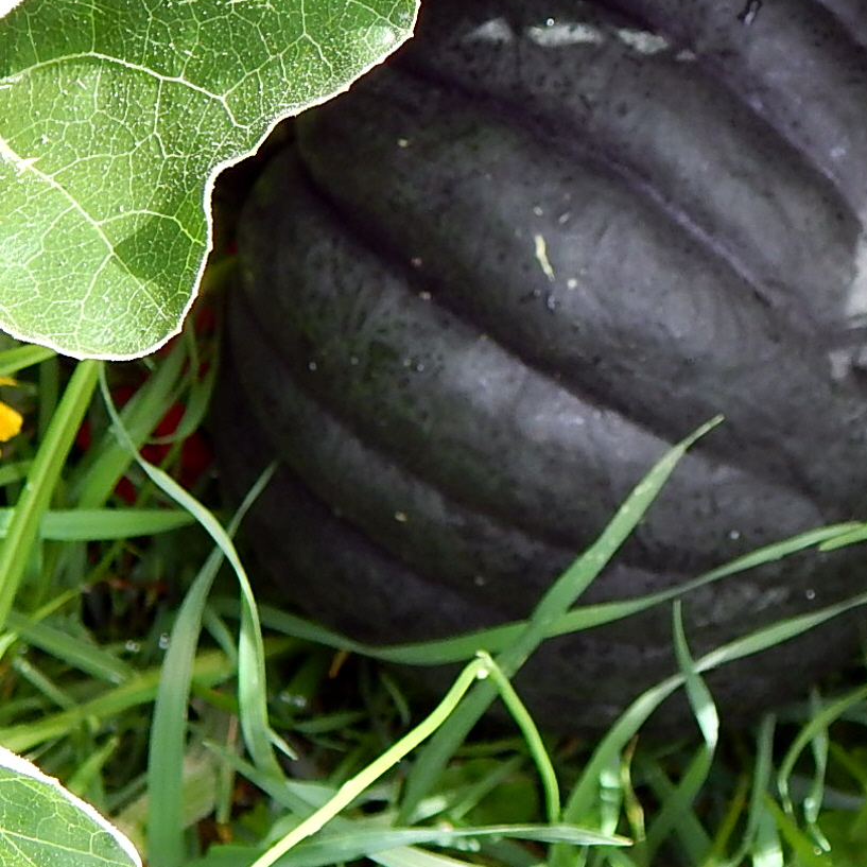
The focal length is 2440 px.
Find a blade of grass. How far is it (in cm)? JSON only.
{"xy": [548, 619], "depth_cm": 58.5}
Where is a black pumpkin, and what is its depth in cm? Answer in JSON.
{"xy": [635, 261], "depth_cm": 56.7}
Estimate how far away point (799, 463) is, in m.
0.581
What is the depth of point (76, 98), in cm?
50.2
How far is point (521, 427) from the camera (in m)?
0.575
